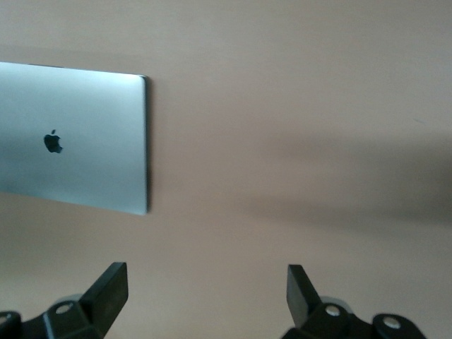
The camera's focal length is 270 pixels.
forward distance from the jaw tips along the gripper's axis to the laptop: 0.26 m
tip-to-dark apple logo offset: 0.26 m to the left, 0.08 m up and 0.27 m forward
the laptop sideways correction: 0.22 m to the left
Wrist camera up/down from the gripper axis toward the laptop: up
